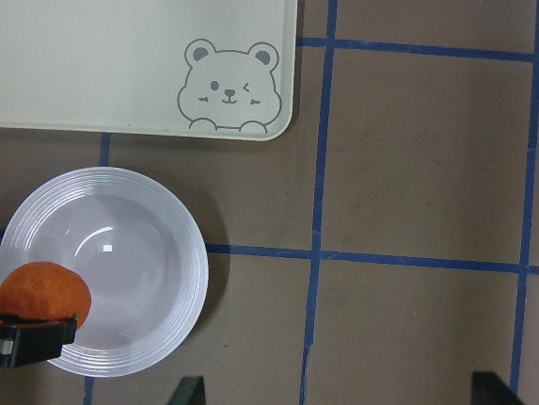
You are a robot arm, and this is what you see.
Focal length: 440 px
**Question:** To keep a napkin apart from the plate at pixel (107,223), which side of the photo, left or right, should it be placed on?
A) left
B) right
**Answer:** B) right

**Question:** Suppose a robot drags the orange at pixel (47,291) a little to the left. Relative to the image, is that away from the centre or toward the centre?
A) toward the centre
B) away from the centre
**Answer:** B) away from the centre

